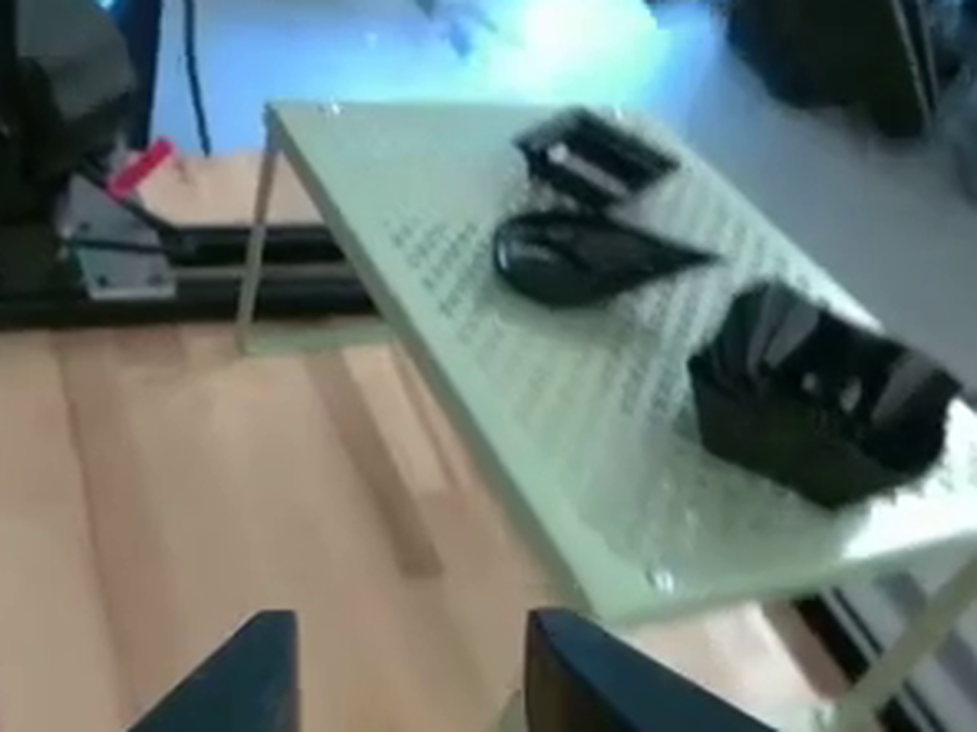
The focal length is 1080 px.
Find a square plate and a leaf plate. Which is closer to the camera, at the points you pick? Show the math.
Square plate: at (820, 387), depth ~ 39.6 cm
Leaf plate: at (585, 255), depth ~ 44.5 cm
Depths: 39.6 < 44.5
Closer: square plate
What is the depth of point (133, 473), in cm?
53.9
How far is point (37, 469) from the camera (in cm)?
52.8
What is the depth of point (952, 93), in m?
3.58
